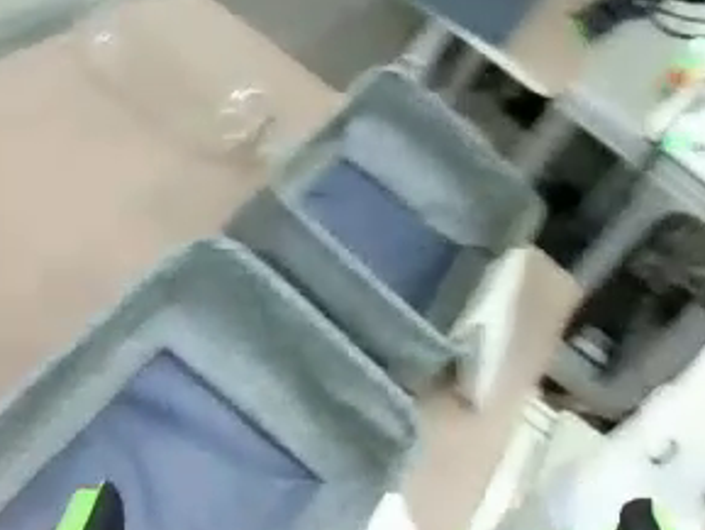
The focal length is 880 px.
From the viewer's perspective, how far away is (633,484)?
85.2 cm

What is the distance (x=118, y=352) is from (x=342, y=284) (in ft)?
0.607

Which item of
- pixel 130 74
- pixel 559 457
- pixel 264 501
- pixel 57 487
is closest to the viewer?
pixel 57 487

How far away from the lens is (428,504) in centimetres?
68.6

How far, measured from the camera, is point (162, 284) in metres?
0.609

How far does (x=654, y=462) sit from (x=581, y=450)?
0.513 ft

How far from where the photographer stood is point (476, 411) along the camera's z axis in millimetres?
782

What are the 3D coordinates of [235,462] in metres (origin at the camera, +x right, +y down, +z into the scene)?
(-0.084, 0.142, 0.624)

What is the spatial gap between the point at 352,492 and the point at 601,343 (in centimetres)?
169.2

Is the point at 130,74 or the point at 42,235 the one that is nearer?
the point at 42,235

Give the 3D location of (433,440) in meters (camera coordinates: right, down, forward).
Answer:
(0.068, 0.147, 0.734)

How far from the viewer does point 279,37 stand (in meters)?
2.769

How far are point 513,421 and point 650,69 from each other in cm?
162.3

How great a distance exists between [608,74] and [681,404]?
4.308 feet

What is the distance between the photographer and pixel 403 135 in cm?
92.6

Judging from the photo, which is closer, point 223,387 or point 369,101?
point 223,387

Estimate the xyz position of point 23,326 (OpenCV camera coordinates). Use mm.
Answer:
(-243, 44, 622)

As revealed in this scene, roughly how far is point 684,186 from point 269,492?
147.6cm

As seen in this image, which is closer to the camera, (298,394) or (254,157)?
(298,394)

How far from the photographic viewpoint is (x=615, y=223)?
194.6 cm

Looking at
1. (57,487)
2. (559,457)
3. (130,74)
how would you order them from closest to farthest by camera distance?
1. (57,487)
2. (130,74)
3. (559,457)

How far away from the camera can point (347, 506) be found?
0.633m

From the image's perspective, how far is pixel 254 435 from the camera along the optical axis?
0.646 metres
